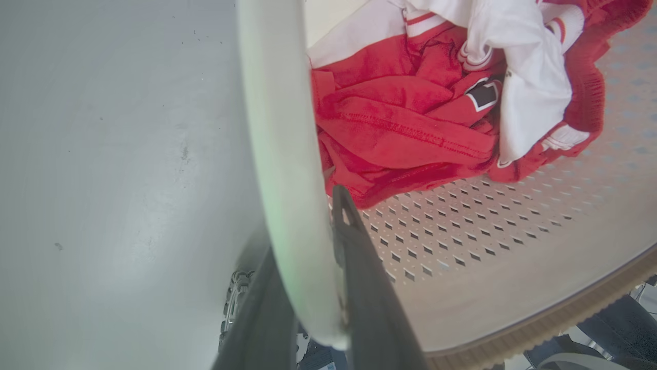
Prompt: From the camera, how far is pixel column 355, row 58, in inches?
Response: 8.1 inches

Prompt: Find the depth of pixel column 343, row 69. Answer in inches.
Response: 8.1 inches

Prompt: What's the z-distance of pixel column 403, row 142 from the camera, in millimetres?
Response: 184 millimetres

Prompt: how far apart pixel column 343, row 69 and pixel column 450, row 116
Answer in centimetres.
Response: 9.3 centimetres

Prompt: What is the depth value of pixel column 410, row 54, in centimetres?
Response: 20.5 centimetres

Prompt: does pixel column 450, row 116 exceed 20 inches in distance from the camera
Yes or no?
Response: no

